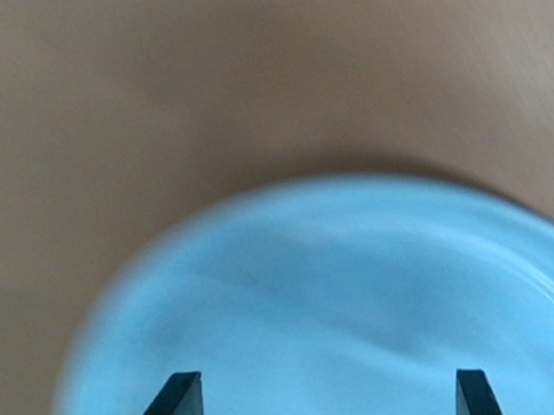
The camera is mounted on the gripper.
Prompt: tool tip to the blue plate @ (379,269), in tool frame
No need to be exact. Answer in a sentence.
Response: 0.01 m right, 0.03 m up and 0.02 m forward to get there.

